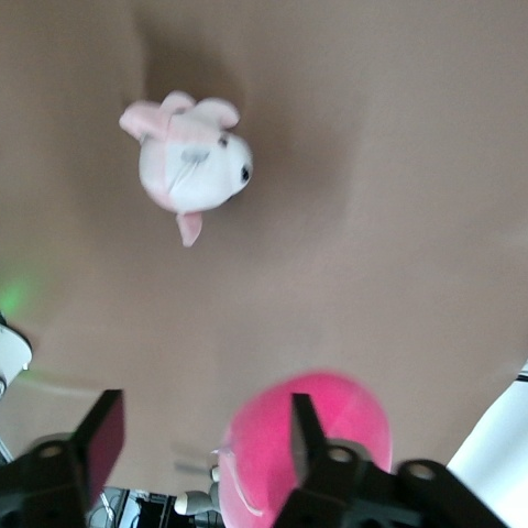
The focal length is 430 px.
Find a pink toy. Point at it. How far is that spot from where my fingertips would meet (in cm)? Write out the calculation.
Where the fingertips would meet: pixel (206, 429), depth: about 16.4 cm
Pink toy: pixel (194, 165), depth: about 42.0 cm
Forward = object depth - fingertip depth = 42.0 - 16.4 = 25.6 cm
Right of the fingertips: about -2.8 cm
Down from the fingertips: about -16.4 cm
Straight-line distance = sqrt(forward^2 + right^2 + down^2) = sqrt(25.6^2 + (-2.8)^2 + (-16.4)^2) = 30.5 cm
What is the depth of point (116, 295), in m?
0.751
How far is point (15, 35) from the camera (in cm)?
49.2
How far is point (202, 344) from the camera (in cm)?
80.3
